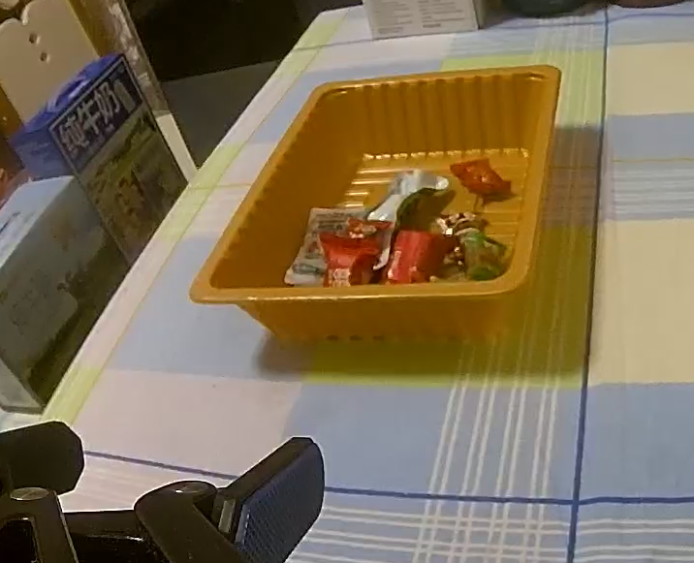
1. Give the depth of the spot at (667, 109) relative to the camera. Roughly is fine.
57 cm
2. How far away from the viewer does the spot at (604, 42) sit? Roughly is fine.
70 cm
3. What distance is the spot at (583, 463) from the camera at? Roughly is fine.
35 cm
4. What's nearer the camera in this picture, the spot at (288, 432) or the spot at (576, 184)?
the spot at (288, 432)
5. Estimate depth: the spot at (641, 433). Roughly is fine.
35 cm
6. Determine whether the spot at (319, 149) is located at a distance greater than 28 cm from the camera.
yep
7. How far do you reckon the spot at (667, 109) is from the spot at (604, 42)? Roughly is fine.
17 cm
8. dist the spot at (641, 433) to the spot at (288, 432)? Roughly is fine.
21 cm
